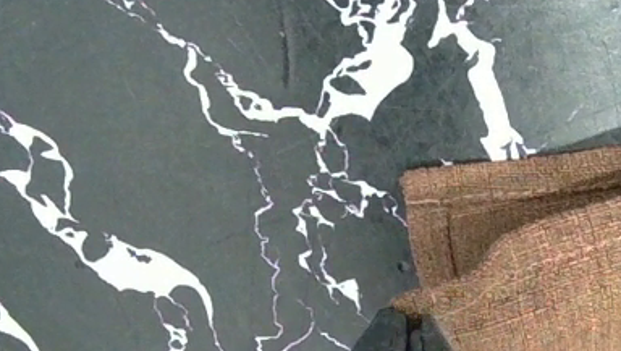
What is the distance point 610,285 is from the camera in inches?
6.43

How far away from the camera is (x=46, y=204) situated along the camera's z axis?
19.1cm

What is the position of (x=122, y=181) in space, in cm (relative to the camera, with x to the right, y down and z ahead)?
(-4.6, 0.2, 18.4)

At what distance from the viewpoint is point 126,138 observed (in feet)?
0.591

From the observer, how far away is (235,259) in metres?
0.185

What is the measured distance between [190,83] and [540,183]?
0.086 metres

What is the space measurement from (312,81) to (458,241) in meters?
0.052

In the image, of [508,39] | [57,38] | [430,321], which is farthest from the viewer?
[57,38]

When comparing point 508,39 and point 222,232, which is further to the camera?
point 222,232

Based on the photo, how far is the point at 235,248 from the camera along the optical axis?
0.184m

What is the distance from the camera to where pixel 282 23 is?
163 mm

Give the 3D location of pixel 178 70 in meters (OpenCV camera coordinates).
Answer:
(-0.030, -0.024, 0.172)

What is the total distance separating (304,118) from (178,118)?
3.1 cm

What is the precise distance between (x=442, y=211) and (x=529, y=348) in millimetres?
44

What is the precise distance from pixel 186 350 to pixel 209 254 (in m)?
0.031

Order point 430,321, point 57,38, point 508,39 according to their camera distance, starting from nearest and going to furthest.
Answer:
1. point 430,321
2. point 508,39
3. point 57,38

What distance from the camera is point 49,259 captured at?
19.6 cm

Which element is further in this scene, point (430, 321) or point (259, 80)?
point (259, 80)

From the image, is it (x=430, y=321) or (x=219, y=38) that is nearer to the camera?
(x=430, y=321)

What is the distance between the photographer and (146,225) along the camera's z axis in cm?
18.7

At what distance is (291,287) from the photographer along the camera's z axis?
0.604 ft

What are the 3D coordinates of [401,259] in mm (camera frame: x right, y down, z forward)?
(23, 21, 175)

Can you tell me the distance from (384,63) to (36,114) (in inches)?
3.39
